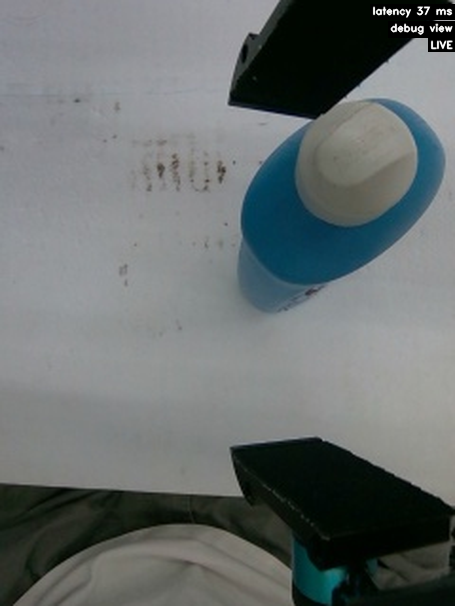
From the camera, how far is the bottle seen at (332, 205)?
0.12 meters
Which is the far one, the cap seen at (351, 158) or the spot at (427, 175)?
the spot at (427, 175)
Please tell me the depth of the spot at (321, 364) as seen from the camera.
0.30 meters
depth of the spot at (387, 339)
0.30 meters
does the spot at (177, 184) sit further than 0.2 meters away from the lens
yes
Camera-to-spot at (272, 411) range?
0.30 meters
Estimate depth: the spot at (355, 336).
0.30 meters
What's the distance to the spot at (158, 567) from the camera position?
0.31 meters
